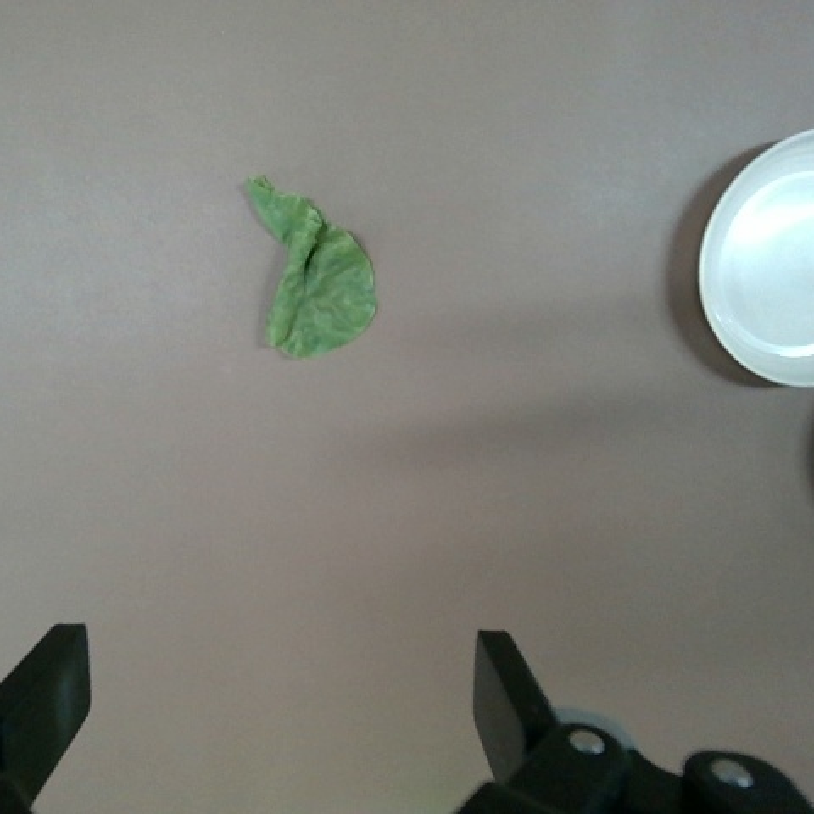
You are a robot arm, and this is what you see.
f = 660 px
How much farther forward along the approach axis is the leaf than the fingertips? 38.0 centimetres from the fingertips.
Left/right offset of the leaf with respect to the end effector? That's 1.0 centimetres to the right.
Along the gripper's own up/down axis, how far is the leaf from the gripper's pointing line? It's 12.1 centimetres up.
